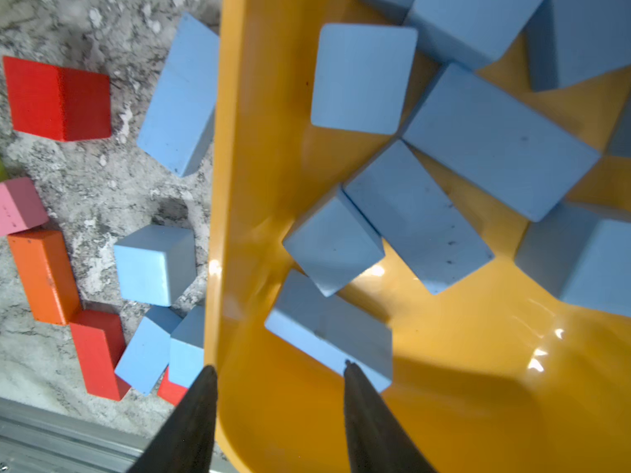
Q: Would pushing the blue cube located at column 364, row 59 away from the light blue block located at column 176, row 135 send it rightward in this image?
A: yes
Q: To make the blue cube located at column 364, row 59 bump the light blue block located at column 176, row 135 by a sideways shove, should the shove go leftward or rightward, as the camera sees it?
A: leftward
Q: If the light blue block located at column 176, row 135 and the blue cube located at column 364, row 59 were lined up directly in front of the lens without changing how far each is from it, which would stay fully visible, the blue cube located at column 364, row 59 or the light blue block located at column 176, row 135?
A: the blue cube
Q: With one ping from a sonar on the camera, would it pick up the echo off the light blue block located at column 176, row 135 after the one off the blue cube located at column 364, row 59?
A: yes
